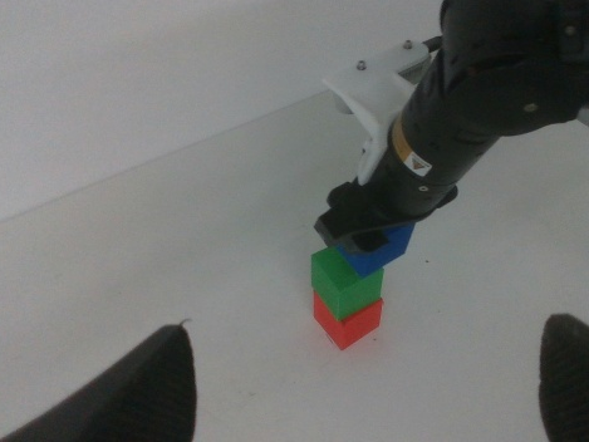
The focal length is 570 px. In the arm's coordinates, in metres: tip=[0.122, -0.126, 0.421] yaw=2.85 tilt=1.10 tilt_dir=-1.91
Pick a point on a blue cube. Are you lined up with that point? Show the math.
Blue cube: pixel (379, 246)
Going straight down, the gripper lands: below the image
Gap right in the image ≈ 0.041 m
Gap up in the image ≈ 0.227 m
Image right, in the arm's axes = (cos(yaw), sin(yaw)) = (cos(2.85), sin(2.85)) = (-0.958, 0.287)
Image up, in the arm's axes = (-sin(yaw), cos(yaw)) = (-0.287, -0.958)
Move = gap right × image right + gap up × image up = 0.041 × (-0.958, 0.287) + 0.227 × (-0.287, -0.958) = (-0.104, -0.206) m
Goal = tip + move = (0.122, -0.126) + (-0.104, -0.206) = (0.018, -0.332) m
Length of the move = √((-0.104)² + (-0.206)²) = 0.231 m
Lined up (within 0.02 m)? 0.231 ≥ 0.02, so no
